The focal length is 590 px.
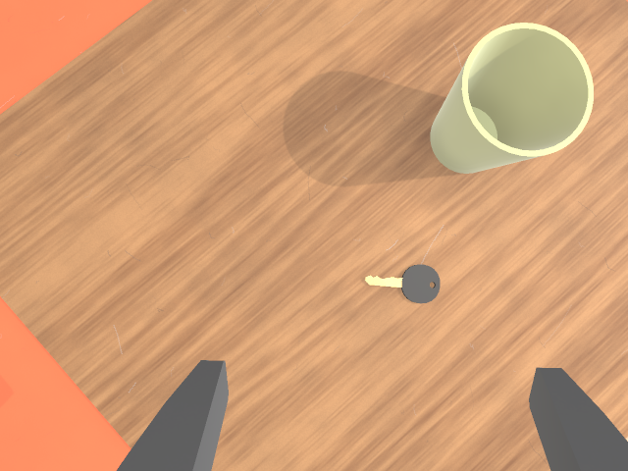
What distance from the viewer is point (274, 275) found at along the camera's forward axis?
0.38 m

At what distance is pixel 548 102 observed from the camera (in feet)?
1.08

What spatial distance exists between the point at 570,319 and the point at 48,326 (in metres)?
0.33

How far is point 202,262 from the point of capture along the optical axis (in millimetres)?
375

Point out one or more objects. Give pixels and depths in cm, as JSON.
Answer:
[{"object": "cup", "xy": [513, 100], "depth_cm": 35.8}, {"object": "key", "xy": [412, 283], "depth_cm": 37.9}]

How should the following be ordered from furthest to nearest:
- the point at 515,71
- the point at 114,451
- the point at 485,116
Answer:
the point at 485,116 > the point at 114,451 > the point at 515,71

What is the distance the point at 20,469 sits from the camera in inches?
14.25

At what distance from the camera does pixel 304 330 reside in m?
0.38

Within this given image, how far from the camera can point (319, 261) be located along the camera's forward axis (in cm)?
38.0

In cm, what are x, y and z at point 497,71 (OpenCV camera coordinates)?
(10.6, -9.5, 33.9)

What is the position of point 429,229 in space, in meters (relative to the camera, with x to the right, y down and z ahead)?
(0.075, -0.004, 0.385)

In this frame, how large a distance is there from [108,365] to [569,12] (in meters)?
0.38

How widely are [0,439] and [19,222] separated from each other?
13.0 centimetres

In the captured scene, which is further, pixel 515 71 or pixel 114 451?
pixel 114 451

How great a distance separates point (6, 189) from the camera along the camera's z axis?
1.221 ft

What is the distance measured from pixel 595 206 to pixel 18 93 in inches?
15.00

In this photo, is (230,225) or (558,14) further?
(558,14)

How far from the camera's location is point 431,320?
14.99 inches
